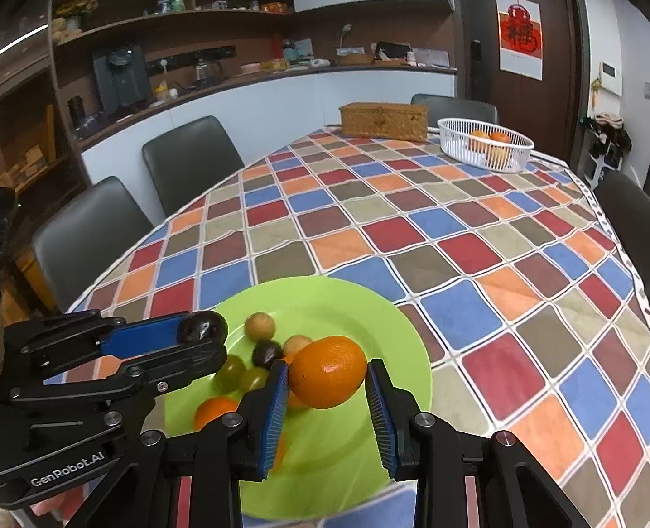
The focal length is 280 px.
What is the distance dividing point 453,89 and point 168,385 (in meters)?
1.88

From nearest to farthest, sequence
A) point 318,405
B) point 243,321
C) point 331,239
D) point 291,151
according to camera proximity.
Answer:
point 318,405 → point 243,321 → point 331,239 → point 291,151

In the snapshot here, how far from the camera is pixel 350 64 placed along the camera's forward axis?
154.4 centimetres

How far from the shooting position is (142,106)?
99.1 centimetres

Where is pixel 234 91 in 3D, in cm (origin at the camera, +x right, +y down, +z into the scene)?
(-42.3, -82.8, 109.2)

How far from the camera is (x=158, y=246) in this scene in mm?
430

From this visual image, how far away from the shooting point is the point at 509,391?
17.9 cm

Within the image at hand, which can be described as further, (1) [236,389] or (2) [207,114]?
(2) [207,114]

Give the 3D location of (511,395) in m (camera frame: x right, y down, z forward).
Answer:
(0.156, 0.105, 0.176)

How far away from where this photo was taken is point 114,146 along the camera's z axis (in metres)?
0.70

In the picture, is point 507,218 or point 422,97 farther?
point 422,97

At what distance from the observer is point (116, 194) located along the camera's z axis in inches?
26.19

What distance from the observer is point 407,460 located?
6.1 centimetres

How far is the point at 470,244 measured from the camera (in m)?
0.33

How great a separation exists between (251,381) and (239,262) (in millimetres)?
195

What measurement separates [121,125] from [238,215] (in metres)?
0.74

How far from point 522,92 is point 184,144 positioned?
2.16m

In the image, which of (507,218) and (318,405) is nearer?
(318,405)

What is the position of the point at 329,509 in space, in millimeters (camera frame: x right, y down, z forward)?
(2, 147, 120)

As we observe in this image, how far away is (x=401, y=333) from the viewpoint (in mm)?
222

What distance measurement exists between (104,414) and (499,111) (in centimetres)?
236.9

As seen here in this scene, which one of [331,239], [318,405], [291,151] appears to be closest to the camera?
[318,405]

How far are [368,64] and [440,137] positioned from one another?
1.33 meters
